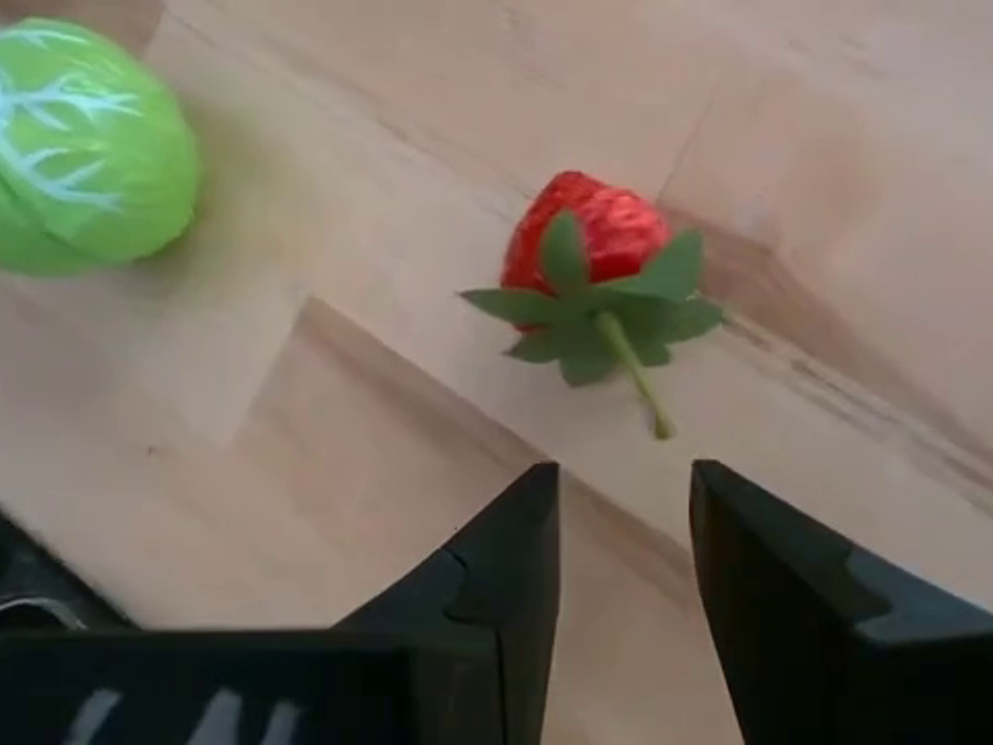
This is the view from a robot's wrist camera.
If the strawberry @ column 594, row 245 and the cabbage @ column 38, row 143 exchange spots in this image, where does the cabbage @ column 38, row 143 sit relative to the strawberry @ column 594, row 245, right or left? right
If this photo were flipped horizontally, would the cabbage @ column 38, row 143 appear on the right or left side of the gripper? right
